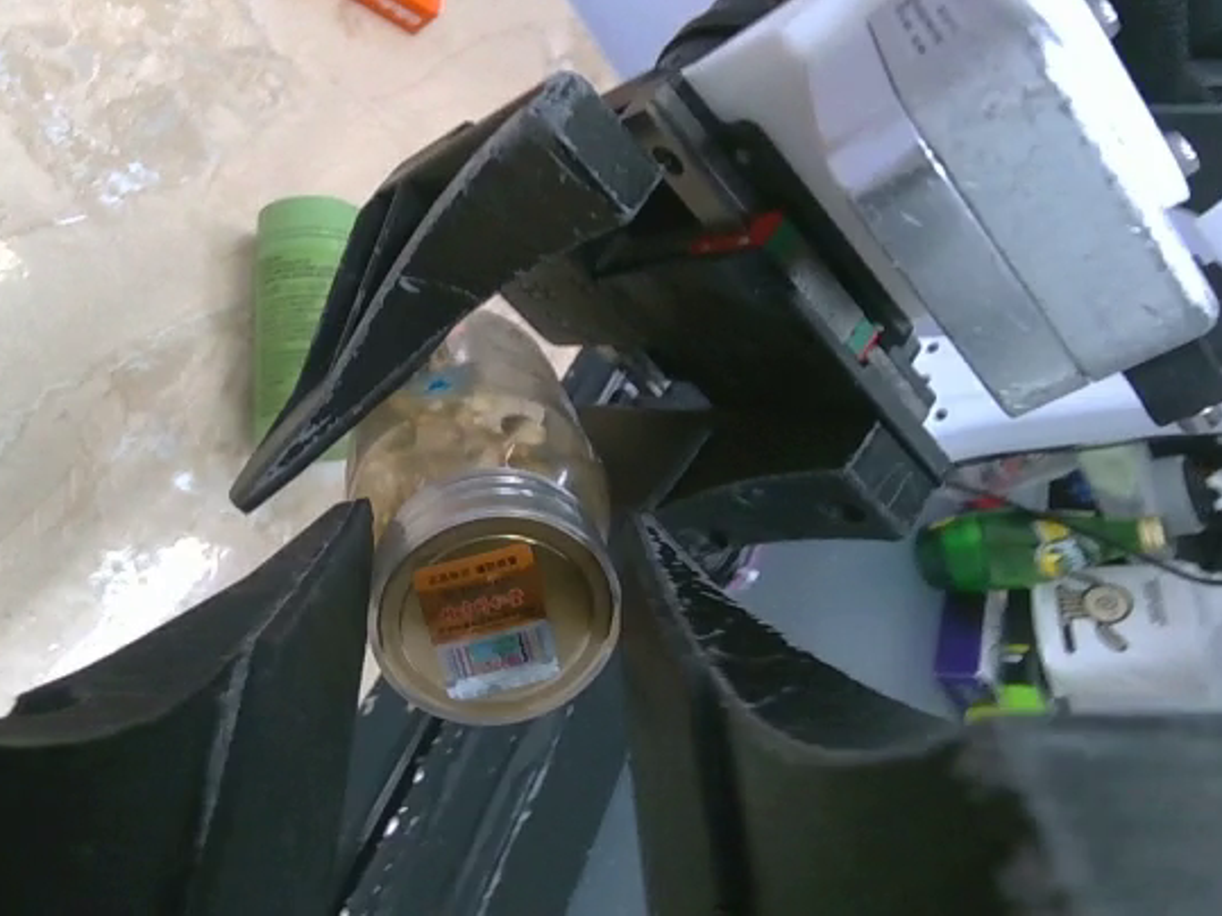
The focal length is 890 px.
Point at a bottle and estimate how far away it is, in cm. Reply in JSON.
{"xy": [985, 552], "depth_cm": 77.7}
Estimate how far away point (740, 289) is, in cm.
15.0
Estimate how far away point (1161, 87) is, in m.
0.172
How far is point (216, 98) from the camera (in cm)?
40.6
